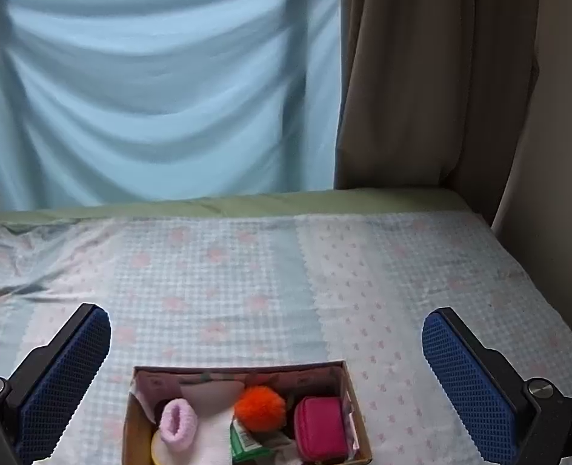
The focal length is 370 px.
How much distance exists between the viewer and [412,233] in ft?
2.988

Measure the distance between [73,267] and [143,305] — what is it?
22.9cm

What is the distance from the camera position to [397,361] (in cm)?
63.6

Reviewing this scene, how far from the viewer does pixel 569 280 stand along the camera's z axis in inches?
31.32

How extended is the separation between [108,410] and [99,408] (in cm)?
1.8

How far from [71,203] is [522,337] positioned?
4.655 ft

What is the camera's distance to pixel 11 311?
0.651 metres

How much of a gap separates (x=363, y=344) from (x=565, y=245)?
0.655 metres

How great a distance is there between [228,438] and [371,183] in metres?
0.835

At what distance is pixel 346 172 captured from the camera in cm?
108.8

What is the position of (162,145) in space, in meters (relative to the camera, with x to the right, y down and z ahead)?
(-0.396, -0.274, 1.125)

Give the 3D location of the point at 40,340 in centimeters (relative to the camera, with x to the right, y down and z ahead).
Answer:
(-48.7, 22.9, 61.1)

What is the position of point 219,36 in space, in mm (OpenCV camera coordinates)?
(-187, -558, 951)

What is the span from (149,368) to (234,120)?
83.0cm

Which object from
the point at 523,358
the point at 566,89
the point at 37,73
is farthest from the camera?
the point at 37,73

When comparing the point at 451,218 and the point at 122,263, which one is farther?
the point at 451,218

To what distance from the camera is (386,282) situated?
0.785 metres

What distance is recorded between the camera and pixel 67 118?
3.302ft

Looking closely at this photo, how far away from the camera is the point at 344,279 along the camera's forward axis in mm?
794

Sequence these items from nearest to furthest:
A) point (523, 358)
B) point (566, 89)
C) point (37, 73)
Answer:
point (523, 358) → point (566, 89) → point (37, 73)

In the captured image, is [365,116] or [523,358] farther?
[365,116]

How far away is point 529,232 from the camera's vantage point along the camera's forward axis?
0.964m

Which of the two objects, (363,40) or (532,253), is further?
(532,253)
